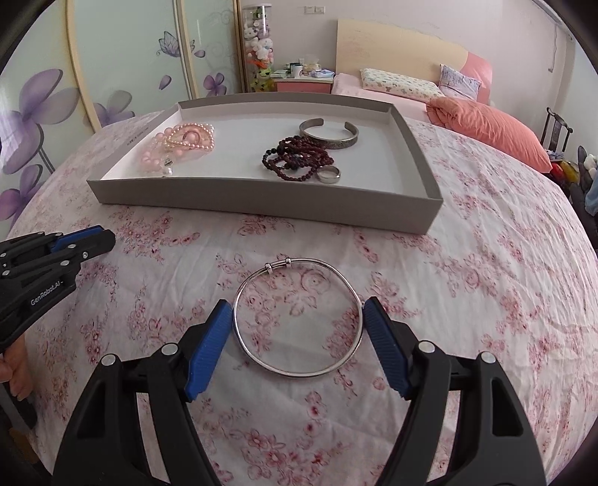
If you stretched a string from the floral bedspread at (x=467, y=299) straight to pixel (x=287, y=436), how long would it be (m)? 0.136 m.
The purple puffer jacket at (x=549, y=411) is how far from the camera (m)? I don't see the purple puffer jacket anywhere in the frame.
